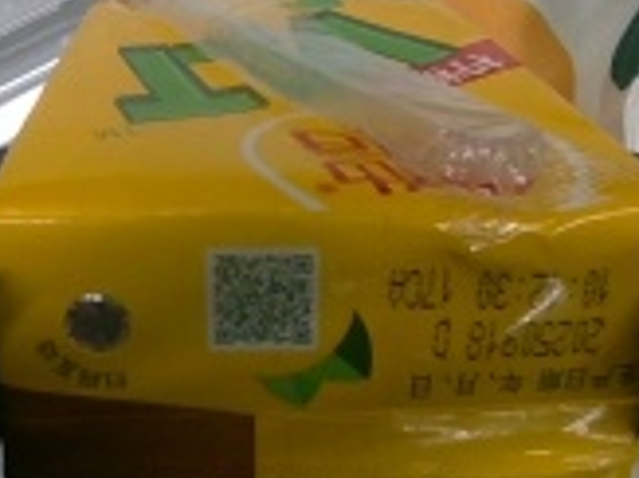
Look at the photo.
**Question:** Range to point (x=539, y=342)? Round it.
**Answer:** 0.07 meters

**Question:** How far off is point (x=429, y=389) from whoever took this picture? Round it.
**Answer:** 0.08 meters

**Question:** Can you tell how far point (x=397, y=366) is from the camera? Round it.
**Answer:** 0.07 meters

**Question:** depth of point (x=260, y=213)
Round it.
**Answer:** 0.07 meters

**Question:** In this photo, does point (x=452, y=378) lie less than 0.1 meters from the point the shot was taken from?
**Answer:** yes

